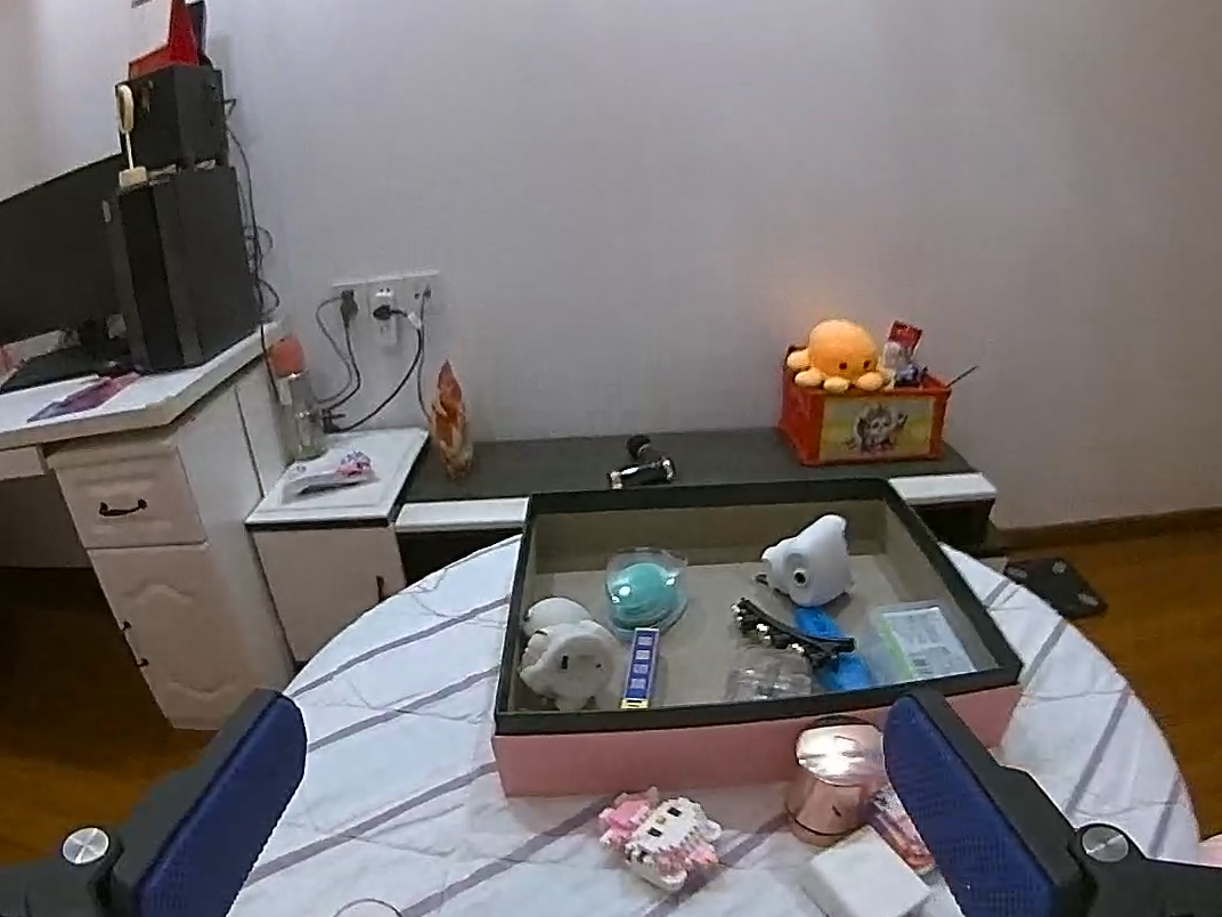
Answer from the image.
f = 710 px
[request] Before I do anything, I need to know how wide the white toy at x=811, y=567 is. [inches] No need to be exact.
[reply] approx. 2 inches
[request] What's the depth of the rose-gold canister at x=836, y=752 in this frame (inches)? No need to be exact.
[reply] approx. 12 inches
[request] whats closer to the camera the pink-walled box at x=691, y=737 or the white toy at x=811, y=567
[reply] the pink-walled box
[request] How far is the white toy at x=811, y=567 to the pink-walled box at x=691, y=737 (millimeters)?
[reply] approx. 165 millimeters
